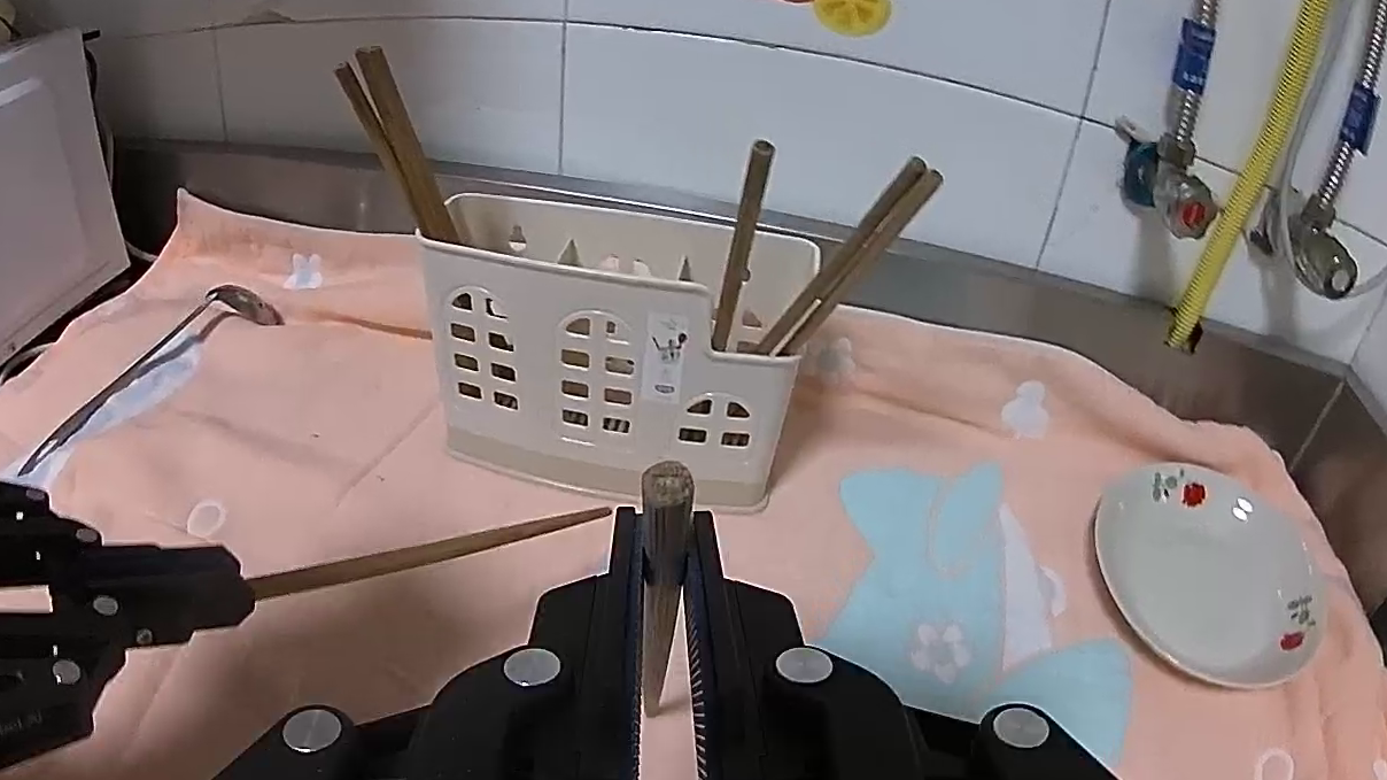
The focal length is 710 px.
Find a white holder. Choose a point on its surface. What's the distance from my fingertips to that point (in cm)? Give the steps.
Where the fingertips would meet: at (659, 549), depth ≈ 12.9 cm
White holder: at (582, 373), depth ≈ 34.7 cm
Ahead = object depth − fingertip depth = 34.7 − 12.9 = 21.8 cm
Right of the fingertips ≈ -3.6 cm
Down from the fingertips ≈ -2.7 cm
Distance = √(ahead² + right² + down²) = √(21.8² + (-3.6)² + (-2.7)²) = 22.3 cm
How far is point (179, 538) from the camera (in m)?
0.323
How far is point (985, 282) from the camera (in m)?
0.414
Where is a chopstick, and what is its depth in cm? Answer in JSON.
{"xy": [735, 275], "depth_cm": 27.6}
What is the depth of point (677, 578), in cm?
11.5
